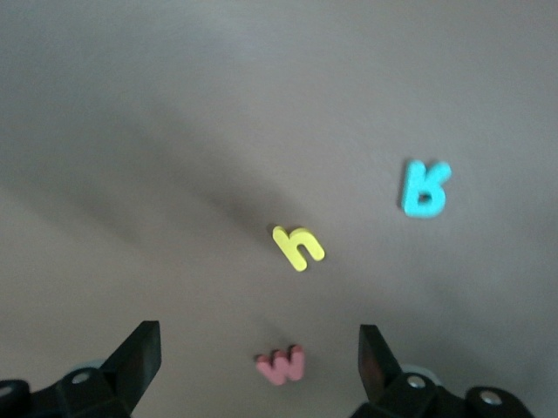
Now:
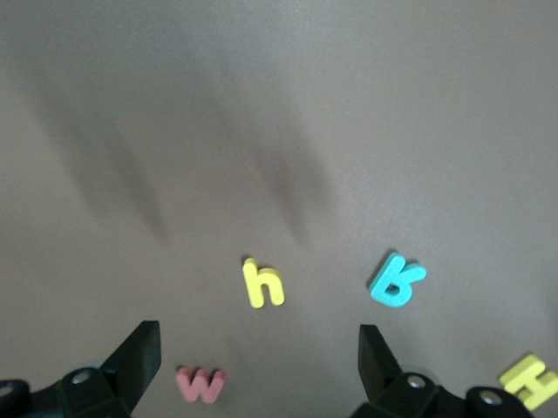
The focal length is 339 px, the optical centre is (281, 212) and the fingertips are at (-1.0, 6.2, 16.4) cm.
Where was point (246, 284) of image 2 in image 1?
[282, 251]
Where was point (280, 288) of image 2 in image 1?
[316, 243]
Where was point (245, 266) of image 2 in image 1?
[275, 236]
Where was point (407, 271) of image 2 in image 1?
[431, 175]
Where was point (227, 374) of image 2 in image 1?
[303, 346]
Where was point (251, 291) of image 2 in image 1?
[290, 256]
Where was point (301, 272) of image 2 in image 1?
[329, 219]
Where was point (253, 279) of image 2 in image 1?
[287, 245]
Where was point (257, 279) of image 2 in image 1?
[291, 243]
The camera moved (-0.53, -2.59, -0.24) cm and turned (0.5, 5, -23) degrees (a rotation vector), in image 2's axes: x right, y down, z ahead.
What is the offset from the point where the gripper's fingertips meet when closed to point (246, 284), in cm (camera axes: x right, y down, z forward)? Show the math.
Match in image 1: (282, 251)
Lens distortion: small
Corrected for the turn = (282, 251) rotated by (-0.5, -5, 23) degrees = (237, 246)
Parallax in y = 246 - 284 = -38 px
Pixels from centre = 246 - 212 = 34 px
Depth = (focal length * move down - pixels from centre * move ahead) / parallax = (339 * (-2.59) - 34 * (-0.24)) / (-38) = (-878.01 - (-8.16)) / (-38) = -869.85 / (-38) = 22.9 cm
Right of the camera = (x - centre x) * depth / focal length = (246 - 281) * 22.9 / 339 = -2.4 cm
Down from the camera = (y - centre y) * depth / focal length = (284 - 212) * 22.9 / 339 = 4.9 cm
Offset = (right, down, depth) - fingertips = (-2.4, 4.9, 22.9) - (-1.0, 6.2, 16.4) = (-1.4, -1.3, 6.5) cm
Would the fingertips close on that exact spot? no
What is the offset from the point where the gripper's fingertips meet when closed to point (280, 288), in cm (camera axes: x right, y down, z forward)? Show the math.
Match in image 1: (316, 243)
Lens distortion: small
Corrected for the turn = (316, 243) rotated by (-0.5, -5, 23) degrees = (272, 251)
Parallax in y = 251 - 288 = -37 px
Pixels from centre = 251 - 212 = 39 px
Depth = (focal length * move down - pixels from centre * move ahead) / parallax = (339 * (-2.59) - 39 * (-0.24)) / (-37) = (-878.01 - (-9.36)) / (-37) = -868.65 / (-37) = 23.5 cm
Right of the camera = (x - centre x) * depth / focal length = (280 - 281) * 23.5 / 339 = -0.1 cm
Down from the camera = (y - centre y) * depth / focal length = (288 - 212) * 23.5 / 339 = 5.3 cm
Offset = (right, down, depth) - fingertips = (-0.1, 5.3, 23.5) - (-1.0, 6.2, 16.4) = (0.9, -0.9, 7.1) cm
Would the fingertips close on that exact spot? no
